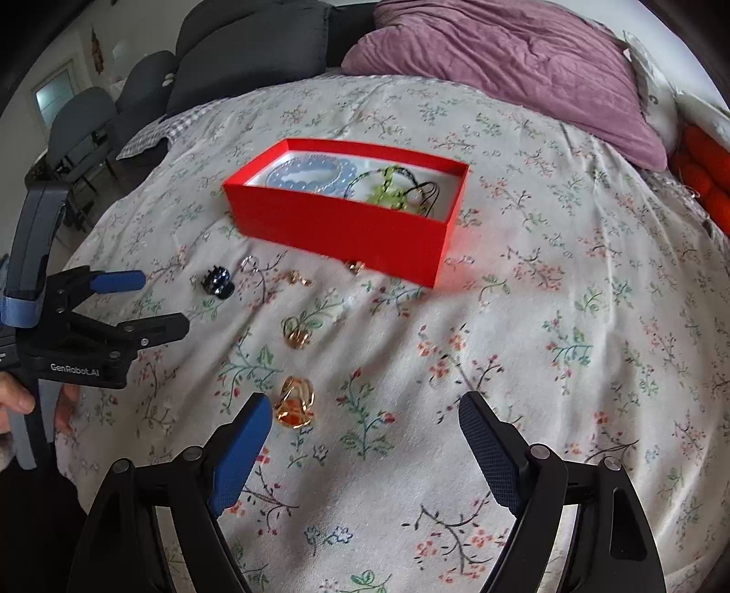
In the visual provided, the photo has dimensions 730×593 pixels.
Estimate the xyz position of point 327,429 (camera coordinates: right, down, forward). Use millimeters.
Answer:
(-21, 59, 146)

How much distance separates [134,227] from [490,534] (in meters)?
0.478

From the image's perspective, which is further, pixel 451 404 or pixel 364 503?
pixel 451 404

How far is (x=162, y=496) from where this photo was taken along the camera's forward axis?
0.052m

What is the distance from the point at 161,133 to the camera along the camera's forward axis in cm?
54.3

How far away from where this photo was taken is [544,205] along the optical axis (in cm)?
23.3

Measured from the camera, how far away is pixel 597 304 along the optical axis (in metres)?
0.172

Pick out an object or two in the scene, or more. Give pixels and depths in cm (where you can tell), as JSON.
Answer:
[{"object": "purple pillow", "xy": [511, 59]}, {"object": "red box", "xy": [346, 223], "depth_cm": 17.4}, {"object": "blue bead bracelet", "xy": [310, 176]}]

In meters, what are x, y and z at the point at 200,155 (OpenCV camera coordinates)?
(-0.313, -0.312, 0.396)

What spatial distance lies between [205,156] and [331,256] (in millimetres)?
408

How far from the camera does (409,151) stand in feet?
0.657

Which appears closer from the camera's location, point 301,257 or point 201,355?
point 201,355

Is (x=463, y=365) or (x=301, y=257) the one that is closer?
(x=463, y=365)

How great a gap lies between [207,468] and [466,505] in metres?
0.119

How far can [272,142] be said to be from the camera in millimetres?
326

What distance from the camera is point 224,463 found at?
6.7 centimetres

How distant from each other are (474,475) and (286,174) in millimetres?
257

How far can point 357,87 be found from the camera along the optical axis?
368 mm
